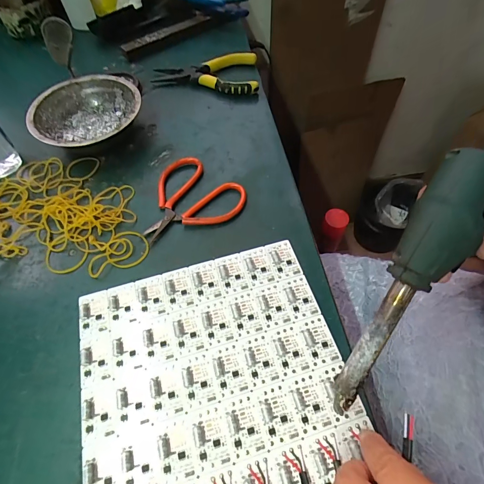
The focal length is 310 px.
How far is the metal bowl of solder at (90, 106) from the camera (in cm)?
38.0
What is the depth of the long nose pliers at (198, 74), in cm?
43.7
